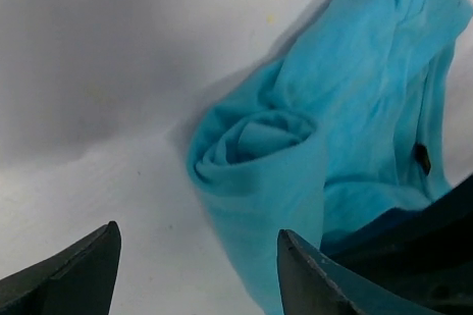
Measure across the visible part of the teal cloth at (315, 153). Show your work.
True span ≈ 19.2 cm
Opposite edges: (218, 235), (463, 30)
Span in the image = √((463 − 218)² + (235 − 30)²) = 319 px
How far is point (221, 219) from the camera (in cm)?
20.7
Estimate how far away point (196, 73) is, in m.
0.188
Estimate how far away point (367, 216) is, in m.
0.257
